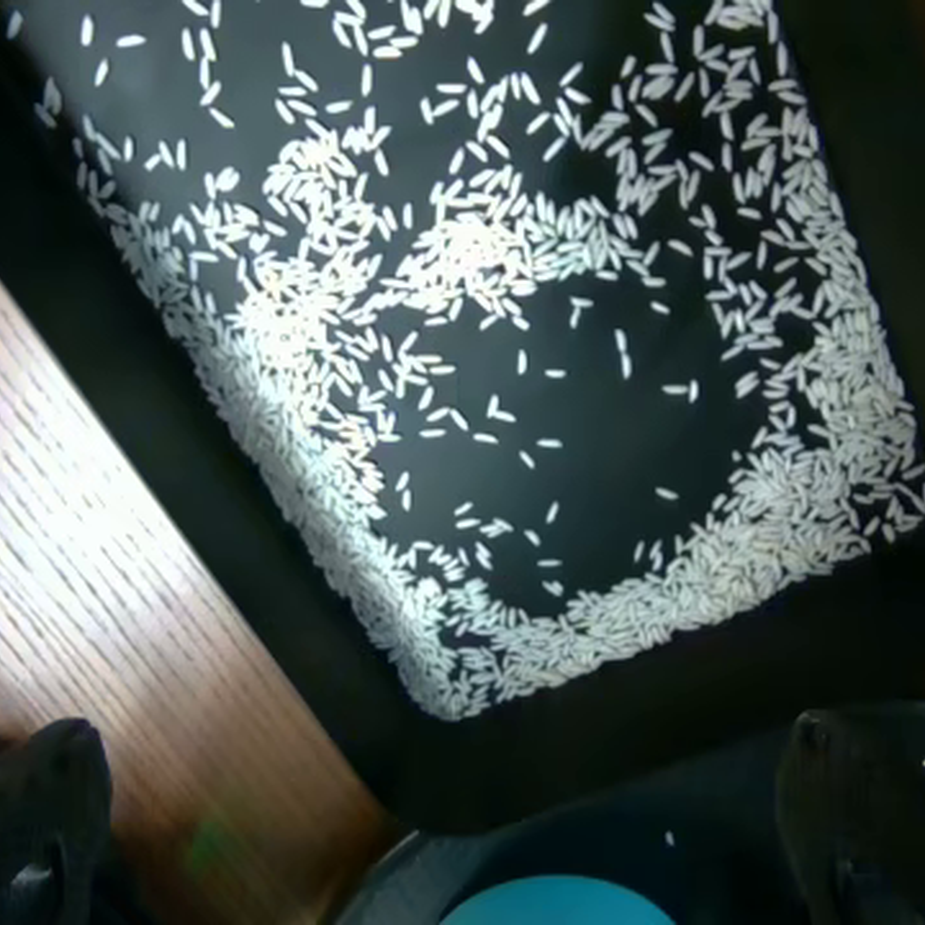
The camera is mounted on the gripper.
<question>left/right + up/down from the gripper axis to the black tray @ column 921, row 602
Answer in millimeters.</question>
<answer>Move 130 mm to the right and 62 mm down.</answer>
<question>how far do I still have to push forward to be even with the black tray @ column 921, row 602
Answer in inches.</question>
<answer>The black tray @ column 921, row 602 is 4.6 in ahead.</answer>
